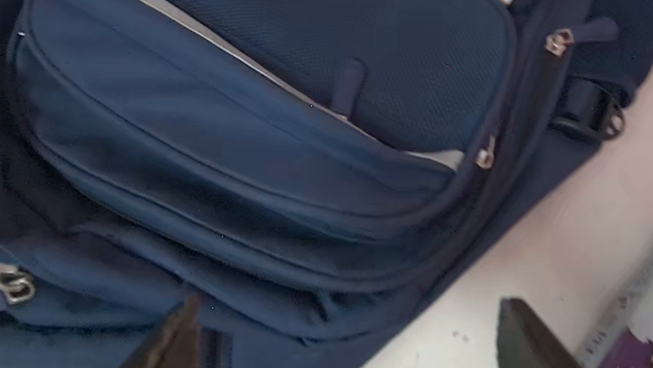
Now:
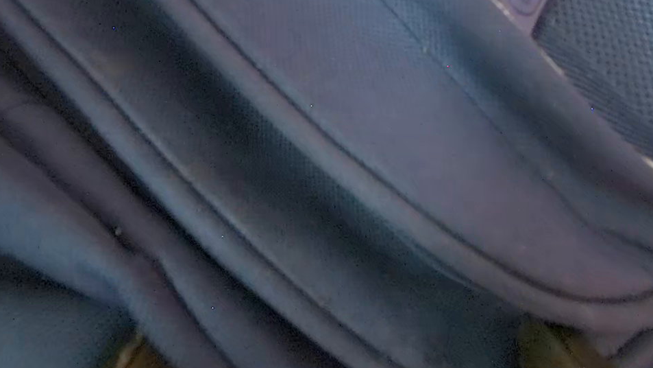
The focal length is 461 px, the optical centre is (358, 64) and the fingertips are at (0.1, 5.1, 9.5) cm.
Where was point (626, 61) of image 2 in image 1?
[399, 111]
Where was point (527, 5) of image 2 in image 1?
[345, 105]
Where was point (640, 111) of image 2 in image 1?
[408, 132]
